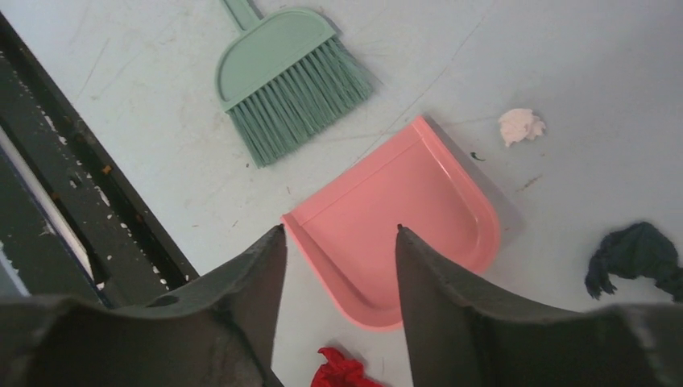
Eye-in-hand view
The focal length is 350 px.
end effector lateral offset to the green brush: 4 centimetres to the left
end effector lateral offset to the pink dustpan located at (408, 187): 6 centimetres to the right
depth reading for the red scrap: 28 centimetres
